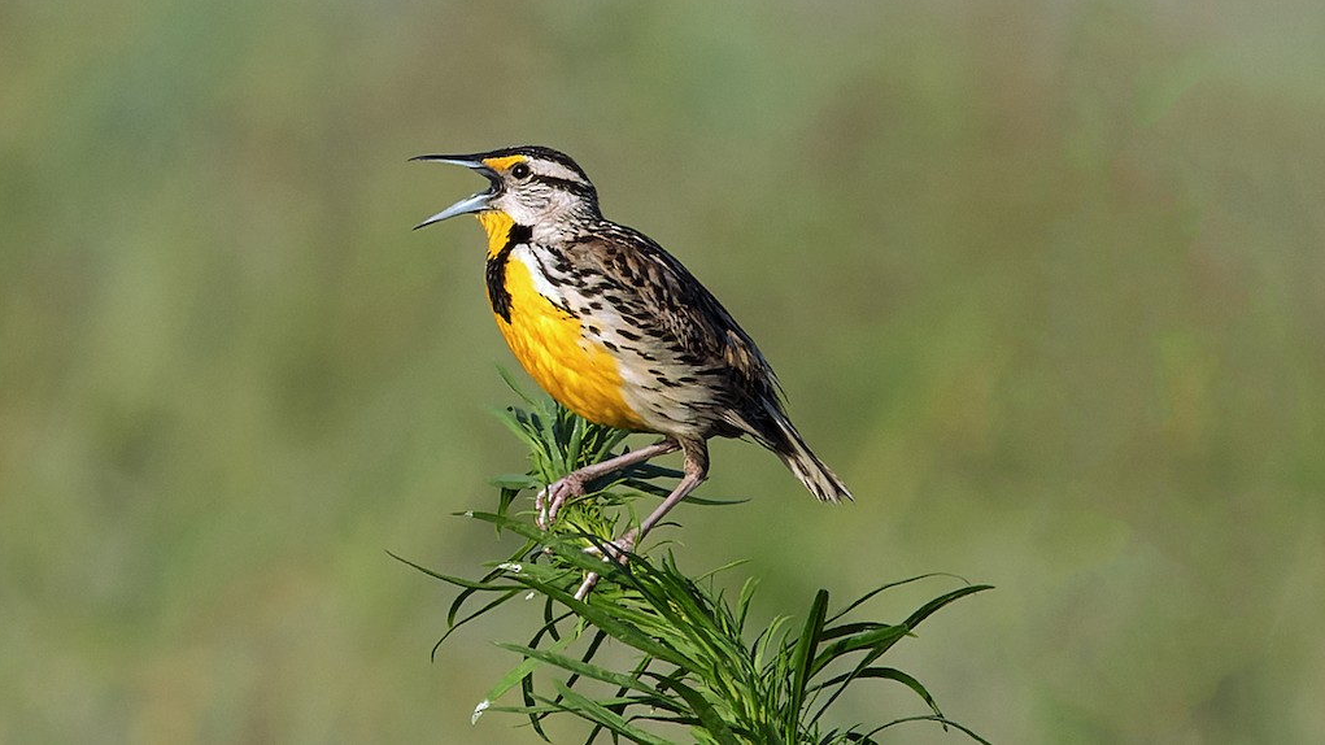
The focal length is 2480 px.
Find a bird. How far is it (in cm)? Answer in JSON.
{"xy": [619, 329], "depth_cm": 86.6}
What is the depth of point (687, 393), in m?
0.864
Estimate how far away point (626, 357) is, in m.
0.846
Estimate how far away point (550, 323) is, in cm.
85.9
